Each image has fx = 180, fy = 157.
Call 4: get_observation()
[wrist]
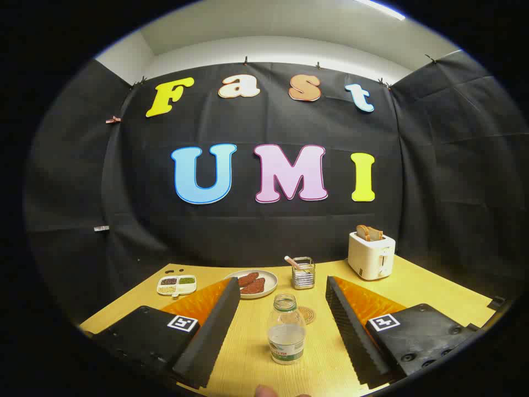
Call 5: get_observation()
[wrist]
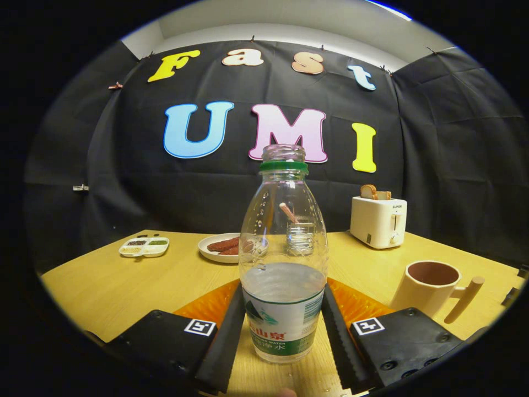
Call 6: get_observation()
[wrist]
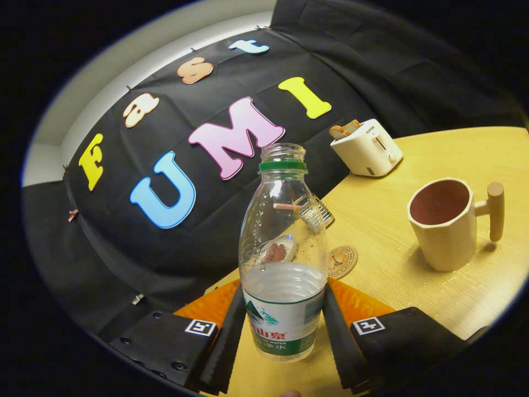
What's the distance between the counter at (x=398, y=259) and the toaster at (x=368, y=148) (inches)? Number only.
13.8
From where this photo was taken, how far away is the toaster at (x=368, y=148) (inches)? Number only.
16.2
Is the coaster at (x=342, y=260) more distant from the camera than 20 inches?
No.
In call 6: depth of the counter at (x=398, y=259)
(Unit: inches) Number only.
7.7
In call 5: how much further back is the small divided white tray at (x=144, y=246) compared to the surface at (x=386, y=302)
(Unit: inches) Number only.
9.3
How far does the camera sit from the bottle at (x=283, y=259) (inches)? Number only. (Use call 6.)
3.8
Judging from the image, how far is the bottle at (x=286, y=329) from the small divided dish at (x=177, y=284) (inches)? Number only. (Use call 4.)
20.1
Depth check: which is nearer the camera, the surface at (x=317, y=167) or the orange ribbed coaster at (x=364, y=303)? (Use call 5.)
orange ribbed coaster at (x=364, y=303)
